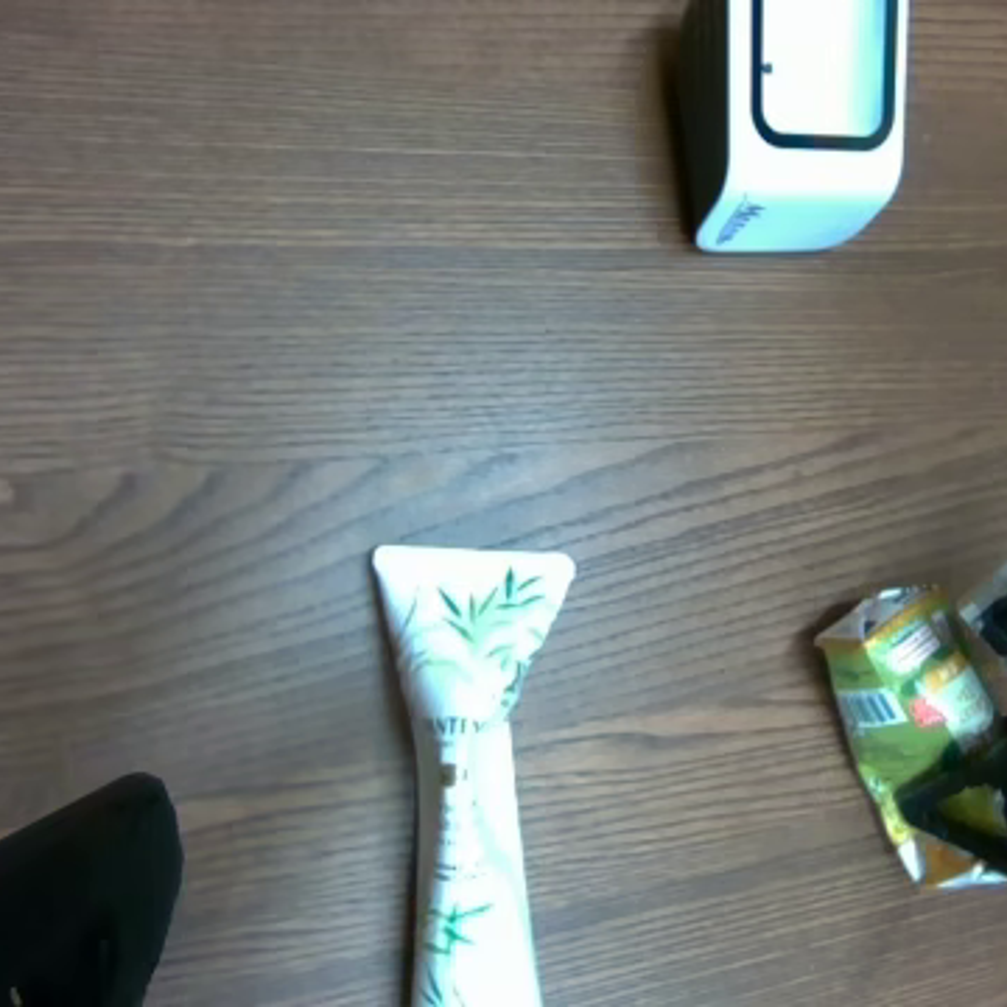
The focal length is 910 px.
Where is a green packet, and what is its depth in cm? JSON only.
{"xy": [910, 697], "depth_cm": 39.0}
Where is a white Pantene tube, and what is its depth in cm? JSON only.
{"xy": [471, 600], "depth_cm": 36.8}
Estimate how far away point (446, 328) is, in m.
0.385
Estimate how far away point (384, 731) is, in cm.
35.7
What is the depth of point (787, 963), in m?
0.406
